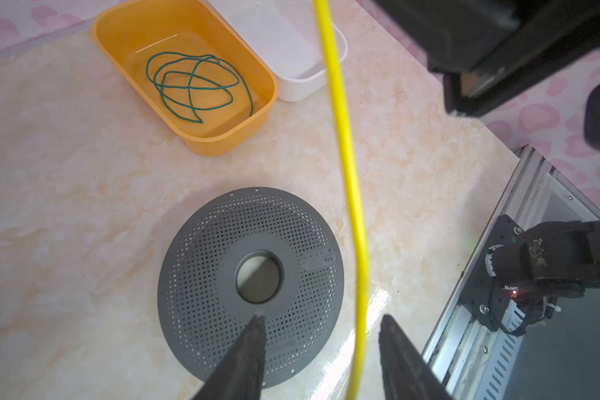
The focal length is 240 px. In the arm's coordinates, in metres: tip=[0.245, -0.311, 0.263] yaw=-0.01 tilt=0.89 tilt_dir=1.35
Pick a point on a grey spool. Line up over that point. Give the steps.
Grey spool: pixel (254, 221)
Going straight down, the gripper lands at: (275, 311)
Gap right in the picture ≈ -0.031 m
Gap up in the picture ≈ 0.093 m
Picture right, in the arm's axes = (cos(yaw), sin(yaw)) = (cos(-0.01), sin(-0.01)) = (1.000, -0.010)
Picture up, in the arm's axes = (-sin(yaw), cos(yaw)) = (0.010, 1.000)
Move = gap right · picture right + gap up · picture up = -0.031 · (1.000, -0.010) + 0.093 · (0.010, 1.000) = (-0.030, 0.093) m
New position = tip + move = (0.245, -0.311) + (-0.030, 0.093) = (0.215, -0.218) m
Length of the move = √((-0.030)² + 0.093²) = 0.098 m
Lined up before moving (within 0.02 m)? 0.098 ≥ 0.02, so no
